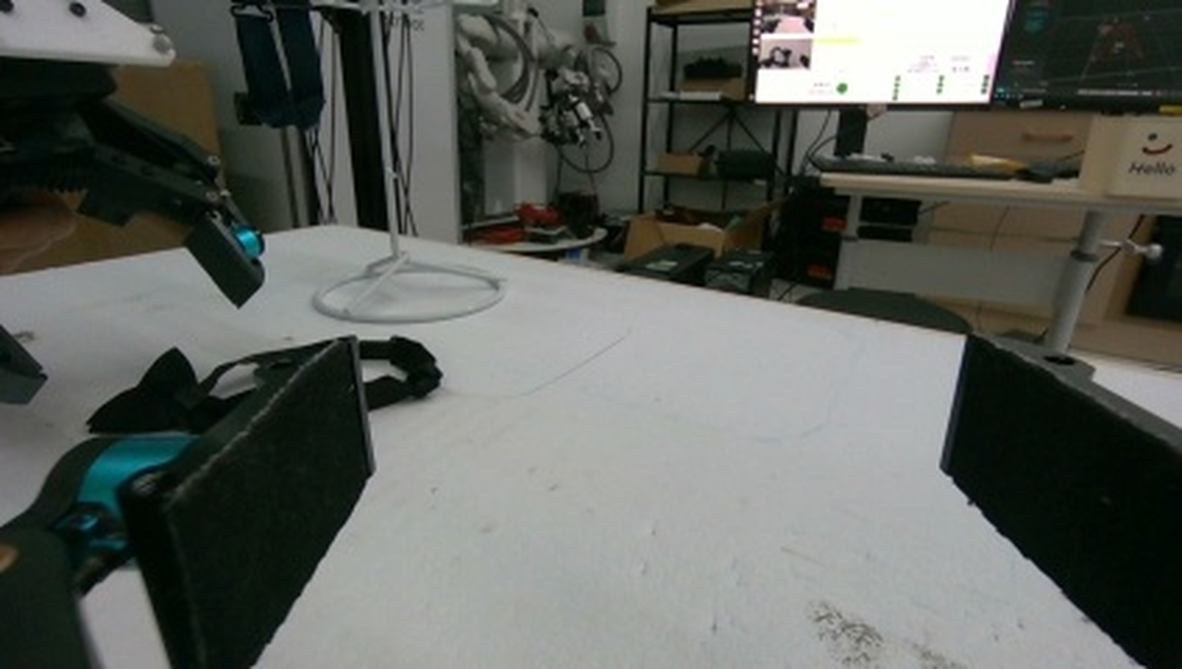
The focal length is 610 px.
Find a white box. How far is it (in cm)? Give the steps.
Position in the image: (1130, 168)
Edges: (1130, 118), (1130, 196)
Apparent size = 196 - 118 = 78 px
True size ≈ 14.5 cm
Distance = focal length × true size / apparent size = 610 × 14.5 / 78 = 113.4 cm
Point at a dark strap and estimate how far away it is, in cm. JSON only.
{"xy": [174, 402], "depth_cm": 25.5}
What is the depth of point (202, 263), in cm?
28.3
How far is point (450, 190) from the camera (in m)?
2.20
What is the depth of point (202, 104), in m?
1.71
